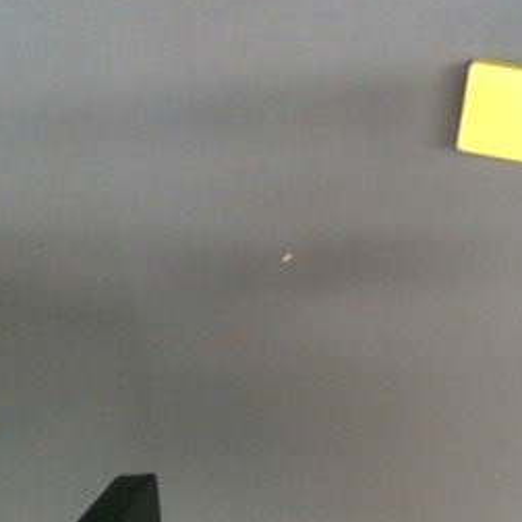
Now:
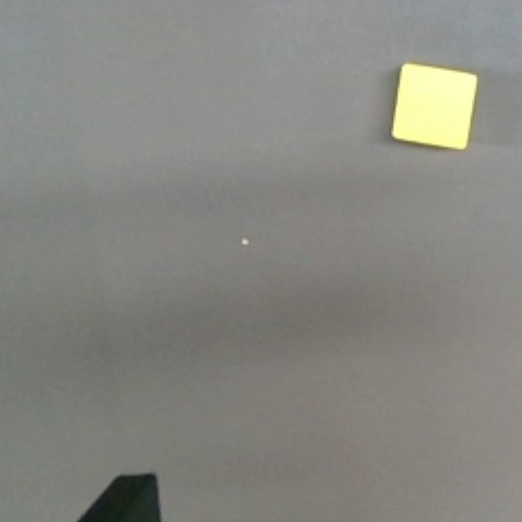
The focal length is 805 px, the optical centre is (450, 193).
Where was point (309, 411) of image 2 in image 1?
[360, 441]
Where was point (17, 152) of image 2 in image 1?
[34, 153]
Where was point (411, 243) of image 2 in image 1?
[476, 261]
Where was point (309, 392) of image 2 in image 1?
[360, 421]
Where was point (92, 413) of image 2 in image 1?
[124, 436]
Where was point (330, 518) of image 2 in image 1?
out of view
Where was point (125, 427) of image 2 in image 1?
[160, 452]
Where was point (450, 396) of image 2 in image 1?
[517, 430]
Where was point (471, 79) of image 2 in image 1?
out of view
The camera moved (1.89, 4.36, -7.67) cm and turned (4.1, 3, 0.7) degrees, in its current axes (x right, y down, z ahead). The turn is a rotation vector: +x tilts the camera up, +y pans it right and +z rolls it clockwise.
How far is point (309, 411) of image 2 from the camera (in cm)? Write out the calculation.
Match in image 1: (360, 441)
Lens distortion: small
With the camera's turn undone = (360, 441) rotated by (-4.1, -3, -0.7) degrees = (318, 509)
Shift in y = 509 − 411 = 98 px
Pixels from centre = 509 − 193 = 316 px
Depth = (focal length × move down − pixels from centre × move ahead) ÷ shift = (805 × 4.36 − 316 × (-7.67)) ÷ 98 = (3509.8 − (-2423.72)) ÷ 98 = 5933.52 ÷ 98 = 60.5 cm
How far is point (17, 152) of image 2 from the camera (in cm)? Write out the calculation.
Match in image 1: (34, 153)
Lens distortion: small
With the camera's turn undone = (34, 153) rotated by (-4.1, -3, -0.7) degrees = (-21, 216)
Shift in y = 216 − 152 = 64 px
Pixels from centre = 216 − 193 = 23 px
Depth = (focal length × move down − pixels from centre × move ahead) ÷ shift = (805 × 4.36 − 23 × (-7.67)) ÷ 64 = (3509.8 − (-176.41)) ÷ 64 = 3686.21 ÷ 64 = 57.6 cm
